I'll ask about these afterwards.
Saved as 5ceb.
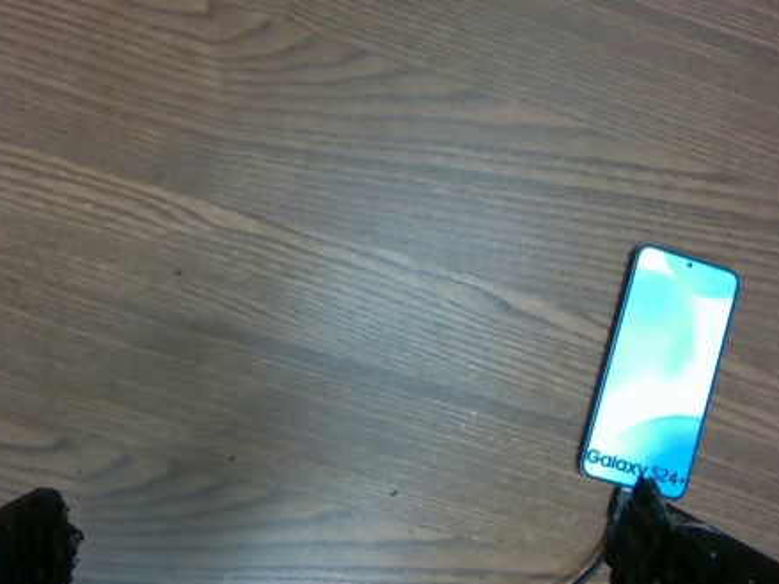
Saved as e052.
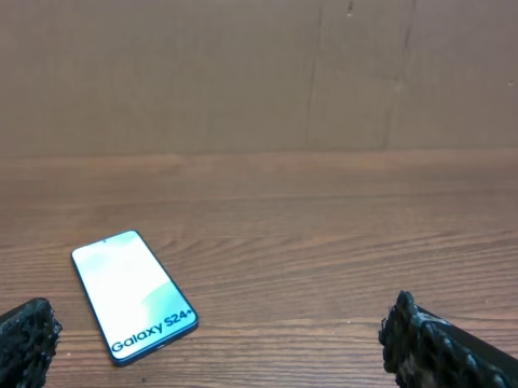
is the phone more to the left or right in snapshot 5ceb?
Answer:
right
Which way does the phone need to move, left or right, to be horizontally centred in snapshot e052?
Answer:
right
